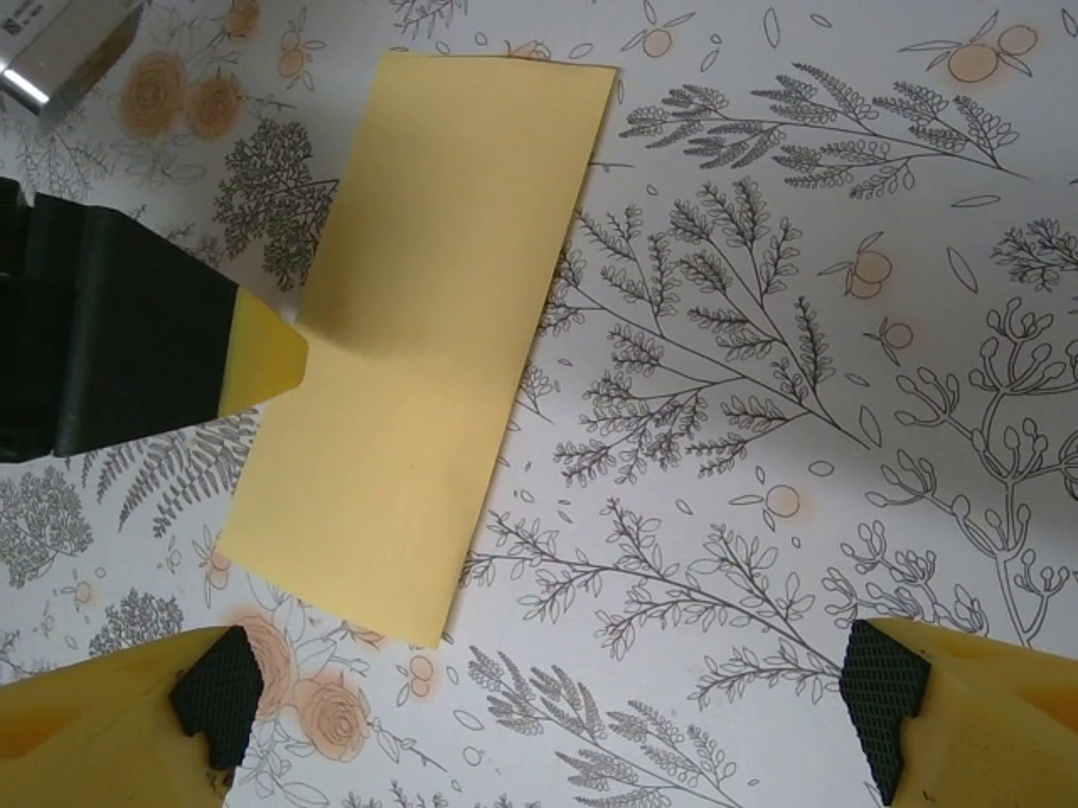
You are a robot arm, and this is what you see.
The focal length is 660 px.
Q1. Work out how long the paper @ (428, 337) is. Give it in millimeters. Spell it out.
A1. two hundred seven millimetres

